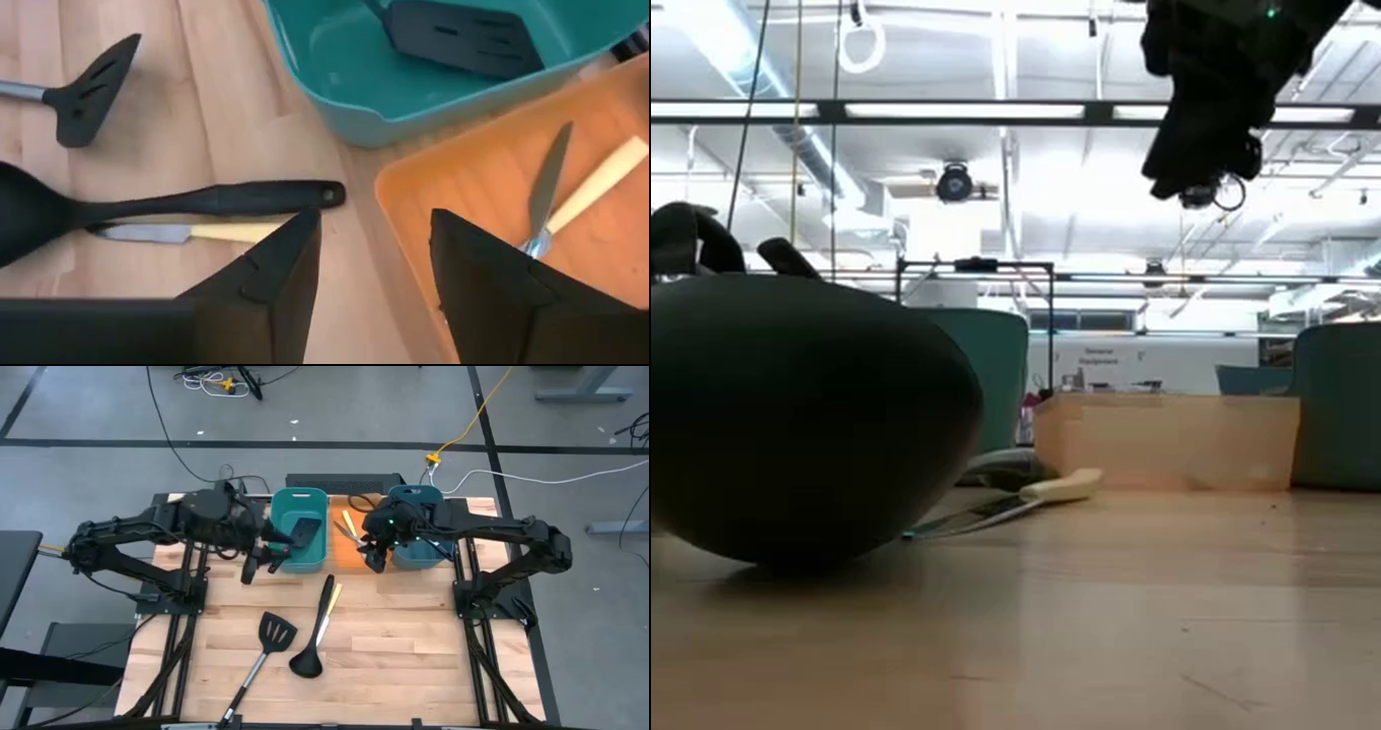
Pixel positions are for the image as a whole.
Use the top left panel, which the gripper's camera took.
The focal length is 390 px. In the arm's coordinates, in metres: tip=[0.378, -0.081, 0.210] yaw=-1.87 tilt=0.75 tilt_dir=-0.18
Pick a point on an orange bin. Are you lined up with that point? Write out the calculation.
Orange bin: at (615, 253)
Spot straight below the gripper: (388, 282)
Offset right in the picture: about 0.179 m
Offset up in the picture: about 0.022 m
Picture right, in the arm's axes = (cos(yaw), sin(yaw)) = (cos(-1.87), sin(-1.87)) = (-0.295, -0.956)
Picture up, in the arm's axes = (-sin(yaw), cos(yaw)) = (0.956, -0.295)
Move = offset right * picture right + offset up * picture up = 0.179 * (-0.295, -0.956) + 0.022 * (0.956, -0.295) = (-0.032, -0.178) m
Goal = tip + move = (0.378, -0.081) + (-0.032, -0.178) = (0.346, -0.259) m
Length of the move = sqrt((-0.032)^2 + (-0.178)^2) = 0.181 m
Lined up (within 0.02 m)? 0.181 >= 0.02, so no
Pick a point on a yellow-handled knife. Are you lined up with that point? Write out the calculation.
Yellow-handled knife: at (190, 231)
Spot straight below the gripper: (388, 282)
Offset right in the picture: about -0.171 m
Offset up in the picture: about 0.043 m
Picture right, in the arm's axes = (cos(yaw), sin(yaw)) = (cos(-1.87), sin(-1.87)) = (-0.295, -0.956)
Picture up, in the arm's axes = (-sin(yaw), cos(yaw)) = (0.956, -0.295)
Move = offset right * picture right + offset up * picture up = -0.171 * (-0.295, -0.956) + 0.043 * (0.956, -0.295) = (0.092, 0.151) m
Goal = tip + move = (0.378, -0.081) + (0.092, 0.151) = (0.470, 0.070) m
Length of the move = sqrt(0.092^2 + 0.151^2) = 0.177 m
Lined up (within 0.02 m)? 0.177 >= 0.02, so no
